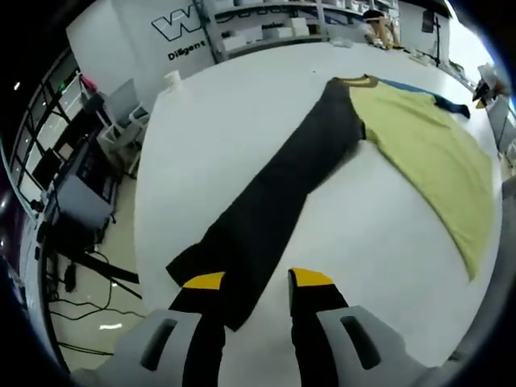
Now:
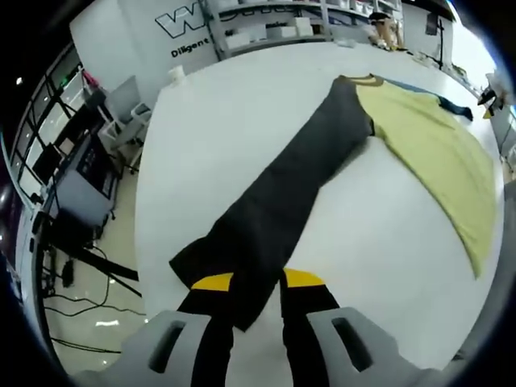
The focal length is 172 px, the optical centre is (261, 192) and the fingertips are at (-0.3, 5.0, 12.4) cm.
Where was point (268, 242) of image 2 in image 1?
[257, 246]
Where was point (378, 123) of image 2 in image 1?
[370, 127]
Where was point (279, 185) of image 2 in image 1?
[268, 192]
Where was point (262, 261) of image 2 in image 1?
[251, 264]
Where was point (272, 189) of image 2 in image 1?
[261, 196]
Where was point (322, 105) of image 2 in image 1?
[313, 109]
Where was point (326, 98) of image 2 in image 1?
[317, 102]
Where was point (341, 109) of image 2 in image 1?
[333, 113]
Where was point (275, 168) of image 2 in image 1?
[264, 175]
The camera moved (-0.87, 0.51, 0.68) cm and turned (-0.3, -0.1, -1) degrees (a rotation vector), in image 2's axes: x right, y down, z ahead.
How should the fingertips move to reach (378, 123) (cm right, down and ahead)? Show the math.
Match in image 1: (370, 127)
Lens distortion: too large to triangulate
Depth ≈ 19.3 cm
Right of the camera ≈ 17.1 cm
Down from the camera ≈ -10.1 cm
From the fingertips = (right, down, depth) − fingertips = (17.1, -10.1, 19.3) − (-0.3, 5.0, 12.4) = (17.4, -15.1, 6.9) cm
Would closing now pinch that exact spot? no
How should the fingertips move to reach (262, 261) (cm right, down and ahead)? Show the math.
Match in image 1: (251, 264)
Lens distortion: small
With the camera's turn undone = (251, 264) rotated by (0.3, 0.1, 1) degrees = (250, 263)
Shift in x = 250 − 262 = -12 px
Pixels from centre = 250 − 261 = -11 px
Depth = (focal length × move right − pixels from centre × move ahead) ÷ shift = (172 × (-0.87) − (-11) × 0.68) ÷ (-12) = (-149.64 − (-7.48)) ÷ (-12) = -142.16 ÷ (-12) = 11.8 cm
Right of the camera ≈ 0.1 cm
Down from the camera ≈ 5.0 cm
From the fingertips = (right, down, depth) − fingertips = (0.1, 5.0, 11.8) − (-0.3, 5.0, 12.4) = (0.4, 0.0, -0.6) cm
Would closing now pinch that exact spot? yes
